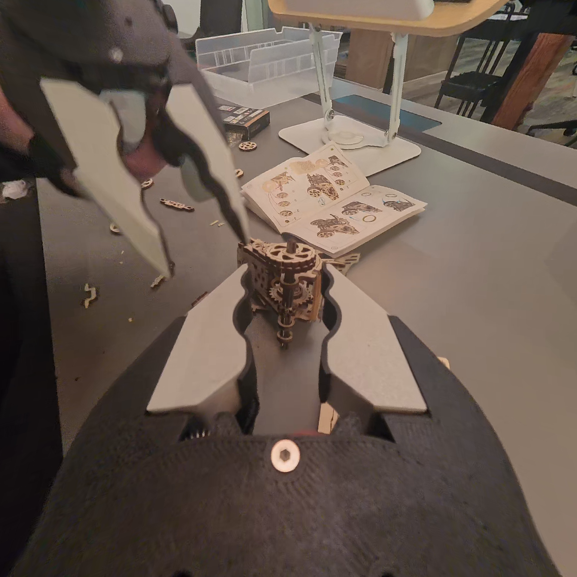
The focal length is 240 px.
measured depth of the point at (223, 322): 8.9 centimeters
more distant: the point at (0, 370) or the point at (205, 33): the point at (205, 33)
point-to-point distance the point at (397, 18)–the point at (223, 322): 37.8 centimeters
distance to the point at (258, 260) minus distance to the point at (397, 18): -7.9 centimeters
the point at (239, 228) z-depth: 16.7 centimeters
